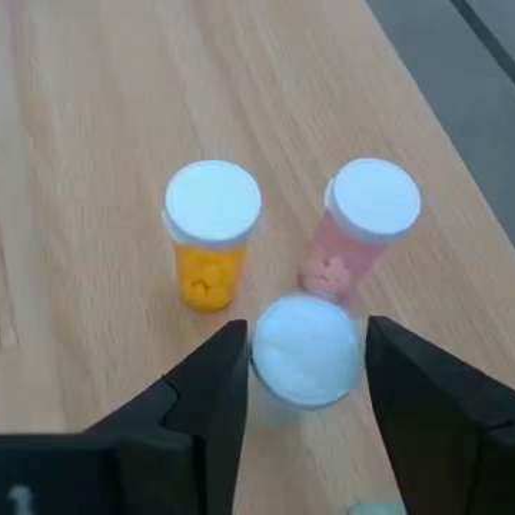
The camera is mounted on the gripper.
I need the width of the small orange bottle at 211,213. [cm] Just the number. 2.3
